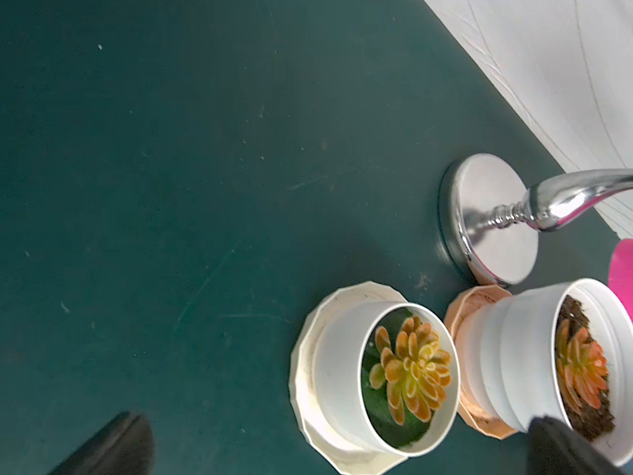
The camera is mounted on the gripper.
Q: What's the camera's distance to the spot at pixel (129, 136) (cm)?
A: 28.1 cm.
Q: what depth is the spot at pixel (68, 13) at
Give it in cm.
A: 27.6 cm.
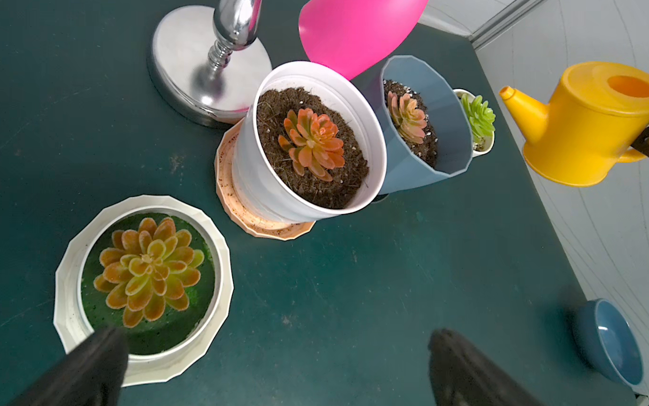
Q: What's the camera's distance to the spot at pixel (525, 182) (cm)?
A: 70.9 cm.
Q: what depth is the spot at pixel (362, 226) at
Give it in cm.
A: 42.3 cm.
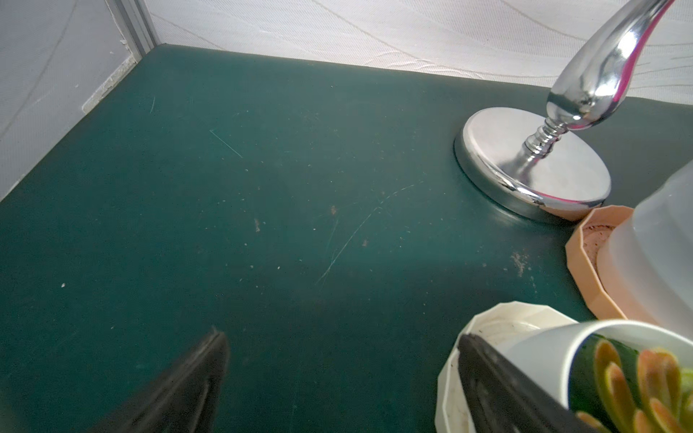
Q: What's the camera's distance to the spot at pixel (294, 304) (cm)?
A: 16.1 cm.
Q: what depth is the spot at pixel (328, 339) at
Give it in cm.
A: 15.1 cm.
